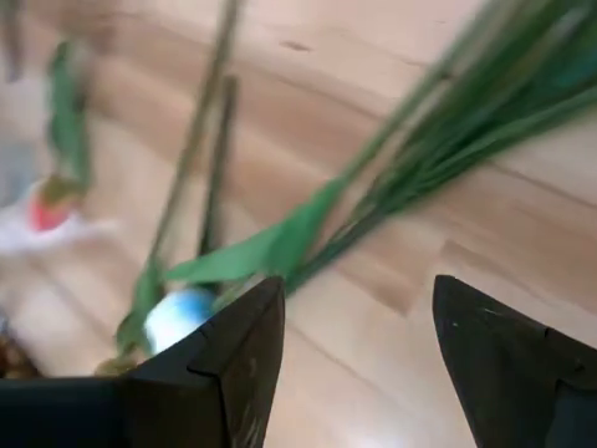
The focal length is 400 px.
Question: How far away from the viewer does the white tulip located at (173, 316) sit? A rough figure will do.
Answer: 230 millimeters

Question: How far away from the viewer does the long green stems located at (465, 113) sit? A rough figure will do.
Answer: 144 millimeters

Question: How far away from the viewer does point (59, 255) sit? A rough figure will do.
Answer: 423 millimeters

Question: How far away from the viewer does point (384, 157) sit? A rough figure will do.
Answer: 178 millimeters

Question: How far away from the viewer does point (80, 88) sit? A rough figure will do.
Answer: 331 millimeters

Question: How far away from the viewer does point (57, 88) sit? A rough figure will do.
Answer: 341 millimeters

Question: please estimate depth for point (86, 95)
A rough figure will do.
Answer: 327 millimeters

